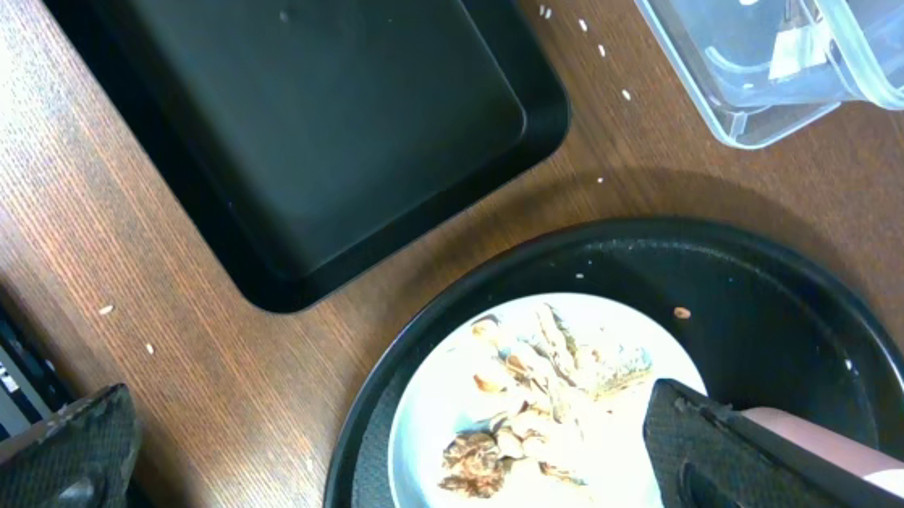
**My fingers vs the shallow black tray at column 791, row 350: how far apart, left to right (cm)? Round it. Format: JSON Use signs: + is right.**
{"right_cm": 24}

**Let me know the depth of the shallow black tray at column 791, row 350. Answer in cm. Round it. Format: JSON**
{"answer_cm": 32}

